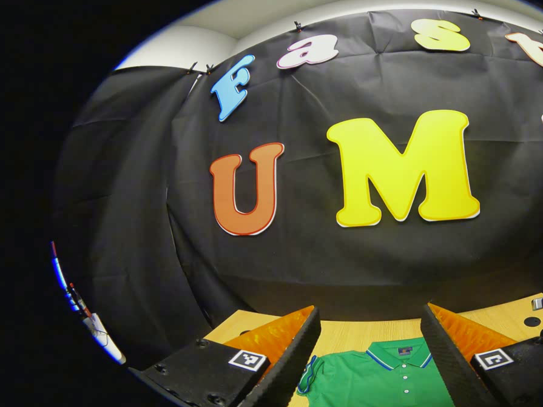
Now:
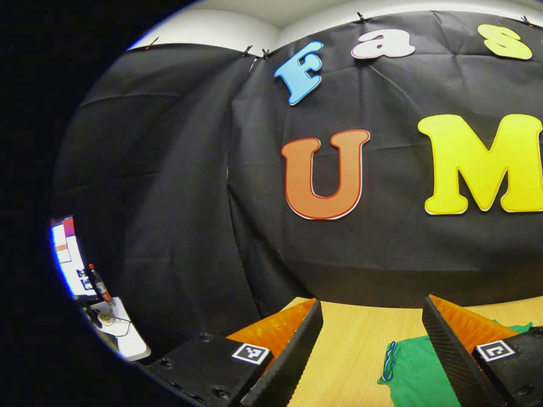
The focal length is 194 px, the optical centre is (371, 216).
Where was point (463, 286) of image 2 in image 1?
[389, 301]
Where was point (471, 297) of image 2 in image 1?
[402, 311]
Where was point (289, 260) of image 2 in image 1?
[226, 274]
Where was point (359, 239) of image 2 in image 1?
[277, 254]
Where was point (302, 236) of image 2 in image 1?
[231, 251]
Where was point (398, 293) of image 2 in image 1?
[324, 307]
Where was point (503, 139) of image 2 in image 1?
[420, 139]
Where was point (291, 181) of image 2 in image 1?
[217, 198]
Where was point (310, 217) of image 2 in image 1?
[235, 233]
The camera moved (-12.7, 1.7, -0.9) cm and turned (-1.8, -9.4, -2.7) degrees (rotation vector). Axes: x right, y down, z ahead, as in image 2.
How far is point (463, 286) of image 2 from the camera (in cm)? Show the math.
In image 1: (389, 301)
Lens distortion: too large to triangulate
Estimated depth ≈ 42.4 cm
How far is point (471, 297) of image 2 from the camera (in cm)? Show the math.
In image 1: (402, 311)
Lens distortion: too large to triangulate
Estimated depth ≈ 42.6 cm
